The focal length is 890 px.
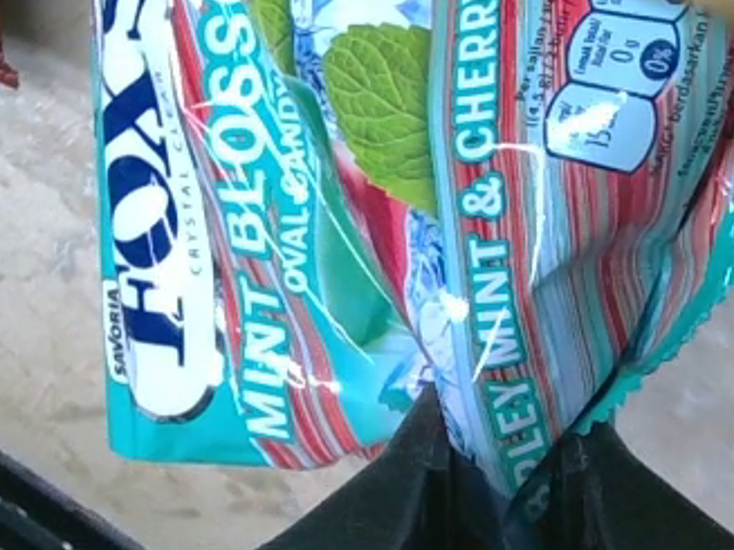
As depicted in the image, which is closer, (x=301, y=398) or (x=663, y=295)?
(x=663, y=295)

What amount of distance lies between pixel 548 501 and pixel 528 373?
0.018 metres

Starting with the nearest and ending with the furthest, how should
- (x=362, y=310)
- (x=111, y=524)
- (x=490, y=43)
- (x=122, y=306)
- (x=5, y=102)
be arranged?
1. (x=490, y=43)
2. (x=362, y=310)
3. (x=122, y=306)
4. (x=5, y=102)
5. (x=111, y=524)

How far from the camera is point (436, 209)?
10.8 cm

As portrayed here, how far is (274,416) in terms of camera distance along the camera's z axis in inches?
6.50

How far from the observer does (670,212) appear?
0.346ft

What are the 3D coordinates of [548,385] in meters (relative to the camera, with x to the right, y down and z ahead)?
(0.023, 0.014, 0.108)

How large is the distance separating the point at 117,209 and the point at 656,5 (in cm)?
11.0

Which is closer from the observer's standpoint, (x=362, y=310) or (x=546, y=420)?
(x=546, y=420)

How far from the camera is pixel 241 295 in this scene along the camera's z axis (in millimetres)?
161

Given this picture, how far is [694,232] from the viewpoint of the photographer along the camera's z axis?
0.358 feet

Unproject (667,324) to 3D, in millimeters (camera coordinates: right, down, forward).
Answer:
(40, 6, 112)

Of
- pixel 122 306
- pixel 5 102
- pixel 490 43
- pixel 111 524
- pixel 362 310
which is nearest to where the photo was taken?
pixel 490 43

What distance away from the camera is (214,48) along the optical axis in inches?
5.70

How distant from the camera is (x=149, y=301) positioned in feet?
0.573

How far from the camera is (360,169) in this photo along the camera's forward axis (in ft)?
0.378

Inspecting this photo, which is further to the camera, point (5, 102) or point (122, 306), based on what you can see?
point (5, 102)

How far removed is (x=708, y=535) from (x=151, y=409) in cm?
12.7

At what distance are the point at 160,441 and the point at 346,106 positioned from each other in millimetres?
96

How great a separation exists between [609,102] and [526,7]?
0.015m

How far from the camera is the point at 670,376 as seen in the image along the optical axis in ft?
0.752

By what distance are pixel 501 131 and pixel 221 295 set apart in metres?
0.076

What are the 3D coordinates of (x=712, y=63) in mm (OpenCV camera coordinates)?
(40, -25, 99)
